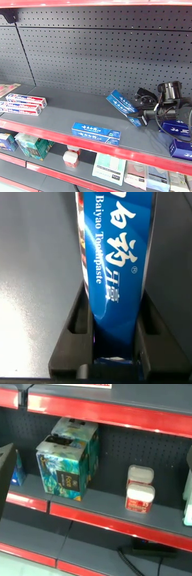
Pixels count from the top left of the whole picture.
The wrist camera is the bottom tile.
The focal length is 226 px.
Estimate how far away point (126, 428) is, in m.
0.795
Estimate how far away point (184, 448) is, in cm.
78.2
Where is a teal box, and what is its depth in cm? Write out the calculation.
Location: (67, 458)
Opposite edges: (39, 468), (87, 468)
Size in the image = 87 - 39 = 48 px
Real size ≈ 14.4 cm
Distance = focal length * real size / size in the image = 226 * 14.4 / 48 = 67.8 cm
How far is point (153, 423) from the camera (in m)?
0.429
